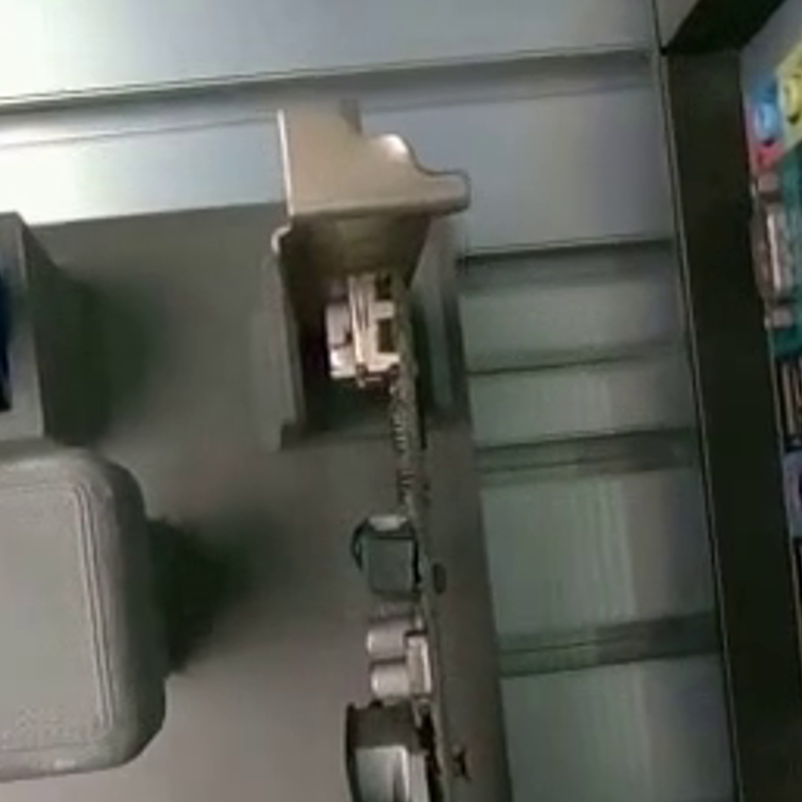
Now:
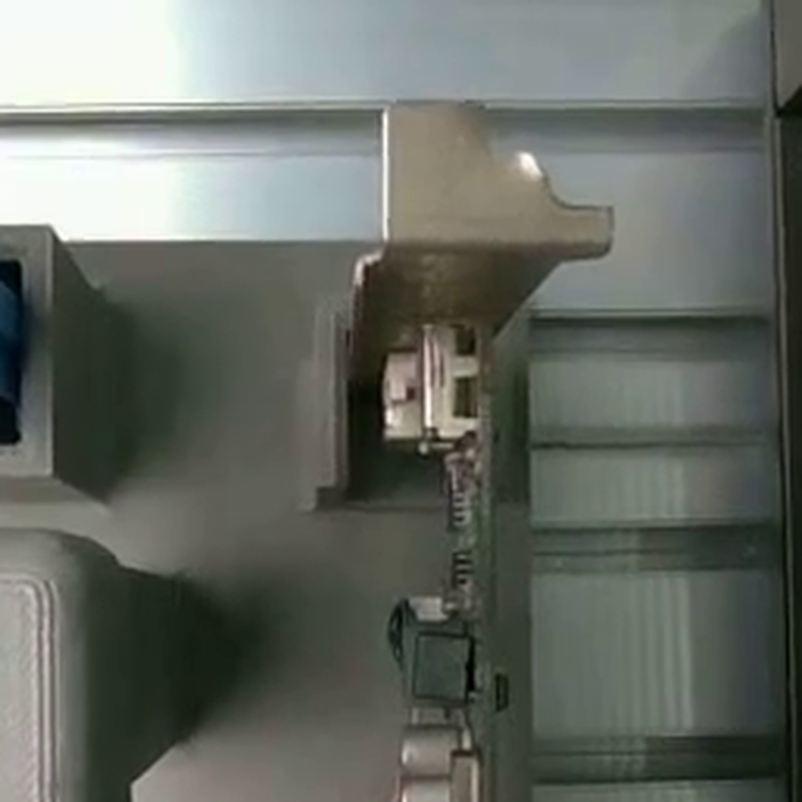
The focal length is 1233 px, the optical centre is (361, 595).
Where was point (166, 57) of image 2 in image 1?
[102, 47]
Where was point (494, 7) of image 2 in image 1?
out of view
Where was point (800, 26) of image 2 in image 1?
out of view
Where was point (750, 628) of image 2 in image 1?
[680, 520]
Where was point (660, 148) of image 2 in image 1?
[560, 92]
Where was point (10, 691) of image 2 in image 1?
[65, 574]
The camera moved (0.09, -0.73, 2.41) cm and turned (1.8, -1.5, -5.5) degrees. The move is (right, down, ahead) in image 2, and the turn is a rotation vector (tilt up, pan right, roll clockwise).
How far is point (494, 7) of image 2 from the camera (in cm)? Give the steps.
Same point in image 1: out of view, so can't triangulate
Estimated depth: about 23.0 cm
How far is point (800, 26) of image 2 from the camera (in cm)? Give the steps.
Same point in image 1: out of view, so can't triangulate
Estimated depth: about 20.5 cm
